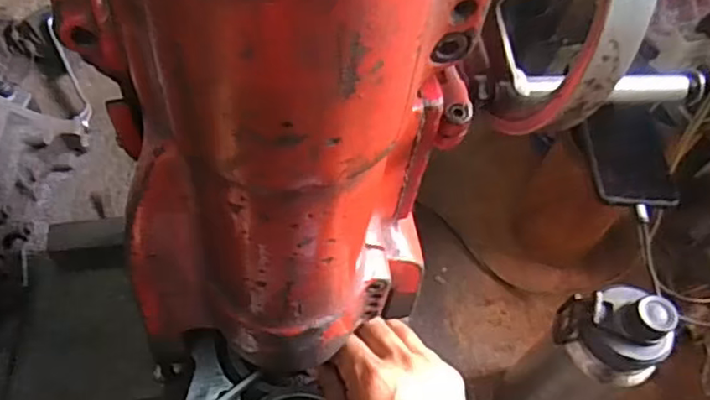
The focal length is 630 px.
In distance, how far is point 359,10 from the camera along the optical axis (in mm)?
155

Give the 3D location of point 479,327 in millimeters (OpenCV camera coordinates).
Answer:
(145, 154, 783)

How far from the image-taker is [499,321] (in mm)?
790

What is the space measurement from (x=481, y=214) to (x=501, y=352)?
0.191 m

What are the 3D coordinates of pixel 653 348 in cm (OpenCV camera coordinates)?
(23.1, 11.7, 52.5)

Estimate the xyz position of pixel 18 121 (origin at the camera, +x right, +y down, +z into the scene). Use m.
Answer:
(-0.431, -0.101, 0.771)

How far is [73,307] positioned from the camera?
0.731 metres

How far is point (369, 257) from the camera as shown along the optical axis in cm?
35.7

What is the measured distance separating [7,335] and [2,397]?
2.73 inches

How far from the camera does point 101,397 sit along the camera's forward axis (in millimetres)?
717

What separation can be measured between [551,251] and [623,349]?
0.285 meters

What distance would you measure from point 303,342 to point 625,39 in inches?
8.36

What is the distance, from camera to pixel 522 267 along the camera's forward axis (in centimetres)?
82.4

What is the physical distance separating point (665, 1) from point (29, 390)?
3.250ft

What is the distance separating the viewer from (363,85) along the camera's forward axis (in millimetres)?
180

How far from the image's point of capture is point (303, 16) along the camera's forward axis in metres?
0.152

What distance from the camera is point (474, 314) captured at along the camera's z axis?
790mm
